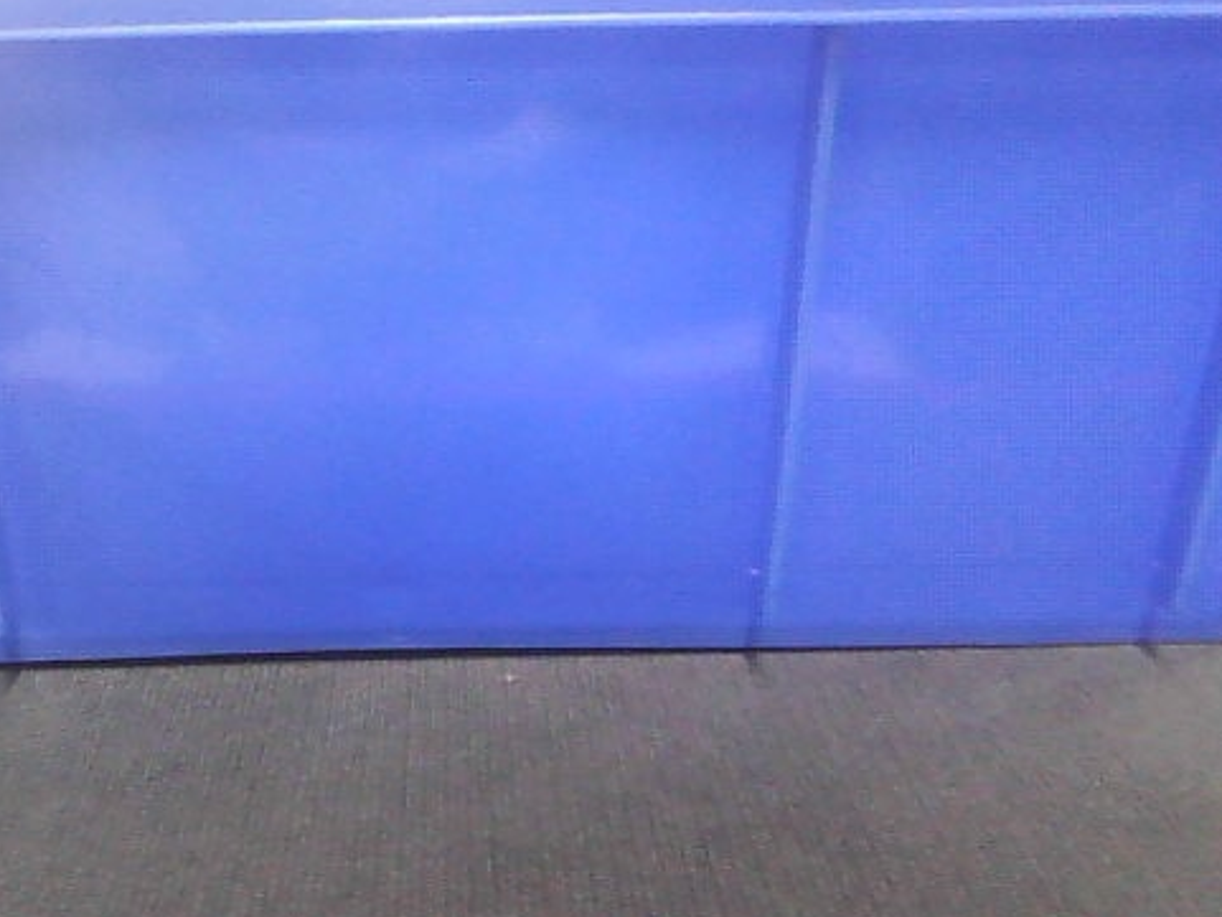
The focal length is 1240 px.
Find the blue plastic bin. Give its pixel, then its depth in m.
(141, 288), 0.283 m
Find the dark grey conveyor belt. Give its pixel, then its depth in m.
(867, 859), 0.258 m
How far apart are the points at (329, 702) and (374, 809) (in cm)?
4.5
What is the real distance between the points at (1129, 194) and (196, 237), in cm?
20.9
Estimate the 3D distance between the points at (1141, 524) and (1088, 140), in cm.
10.0
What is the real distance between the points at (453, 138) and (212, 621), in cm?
13.9
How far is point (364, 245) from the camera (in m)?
0.278
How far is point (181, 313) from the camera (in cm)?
28.5
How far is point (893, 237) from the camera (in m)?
0.283
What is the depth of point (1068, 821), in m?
0.267
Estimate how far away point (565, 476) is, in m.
0.303
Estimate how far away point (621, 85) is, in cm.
26.6
